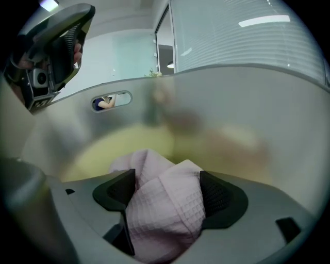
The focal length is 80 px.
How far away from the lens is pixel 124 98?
1.565 metres

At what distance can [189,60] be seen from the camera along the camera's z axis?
531mm

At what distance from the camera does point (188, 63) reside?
0.550 m

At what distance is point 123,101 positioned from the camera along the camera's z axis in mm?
1595

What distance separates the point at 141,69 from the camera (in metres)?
1.385

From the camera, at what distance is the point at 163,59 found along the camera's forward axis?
1704mm

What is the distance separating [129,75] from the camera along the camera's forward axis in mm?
1380
